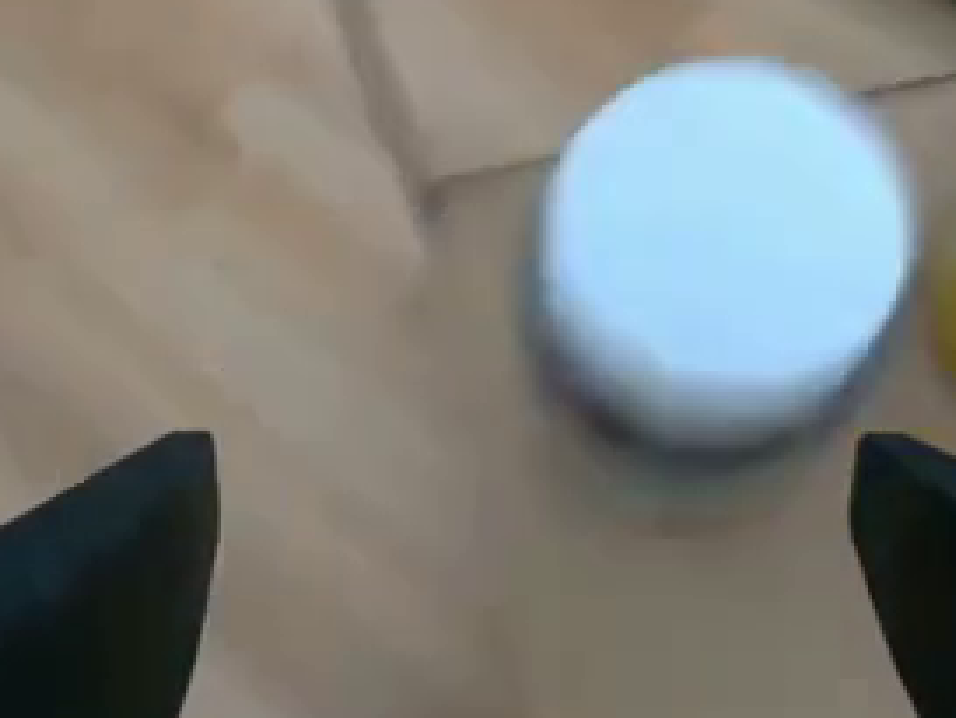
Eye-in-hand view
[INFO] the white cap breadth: 5.0 cm
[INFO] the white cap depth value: 15.4 cm
